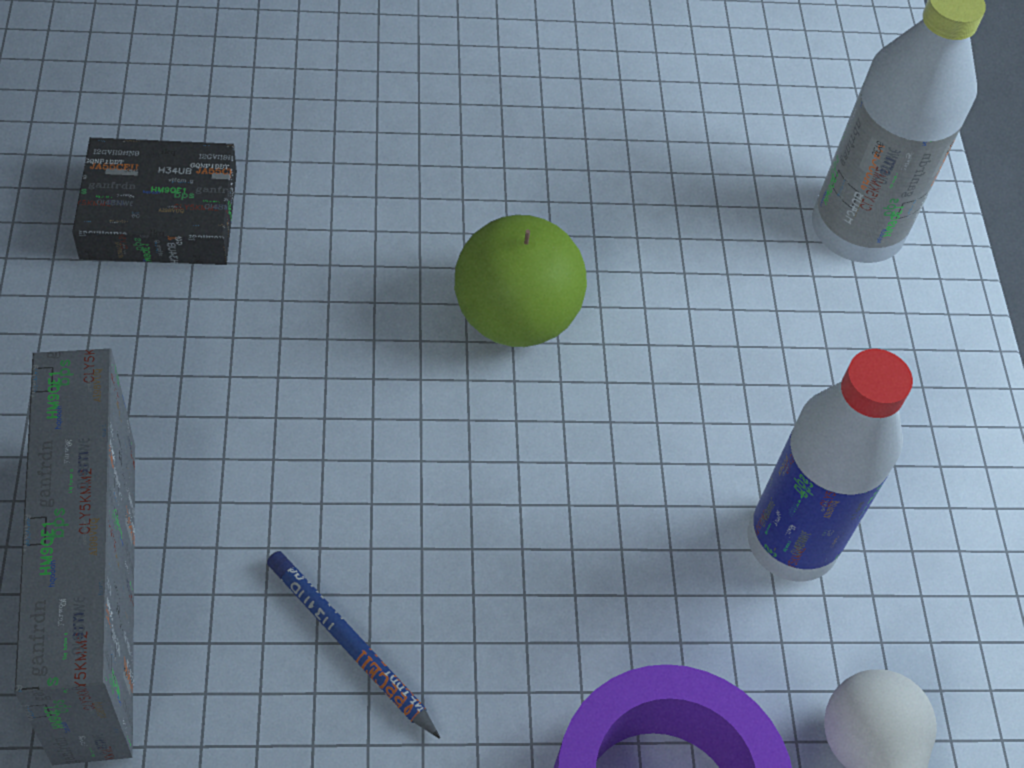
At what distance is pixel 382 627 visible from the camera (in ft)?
2.523

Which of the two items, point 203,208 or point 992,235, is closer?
point 203,208

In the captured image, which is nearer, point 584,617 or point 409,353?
point 584,617

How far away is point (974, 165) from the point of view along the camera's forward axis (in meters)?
1.817

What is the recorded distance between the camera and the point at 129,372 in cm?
84.0

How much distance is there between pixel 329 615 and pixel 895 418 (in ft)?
0.977

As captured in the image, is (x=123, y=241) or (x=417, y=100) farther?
(x=417, y=100)

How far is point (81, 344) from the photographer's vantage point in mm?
847

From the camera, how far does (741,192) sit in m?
0.954

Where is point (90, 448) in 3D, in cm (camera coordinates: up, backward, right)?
(-3.0, -70.3, -19.9)

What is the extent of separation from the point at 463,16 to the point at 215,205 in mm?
249

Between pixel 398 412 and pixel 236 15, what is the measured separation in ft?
1.088

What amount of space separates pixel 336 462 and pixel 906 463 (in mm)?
324

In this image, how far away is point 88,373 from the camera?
725 mm

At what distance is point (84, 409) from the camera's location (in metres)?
0.714

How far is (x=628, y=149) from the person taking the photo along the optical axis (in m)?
0.966

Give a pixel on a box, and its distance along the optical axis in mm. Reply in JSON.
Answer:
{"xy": [78, 560], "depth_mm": 671}

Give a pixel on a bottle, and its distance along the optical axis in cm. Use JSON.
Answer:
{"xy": [899, 134], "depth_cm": 83.7}

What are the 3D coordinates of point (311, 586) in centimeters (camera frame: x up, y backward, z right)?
(-10.5, -76.8, -10.4)
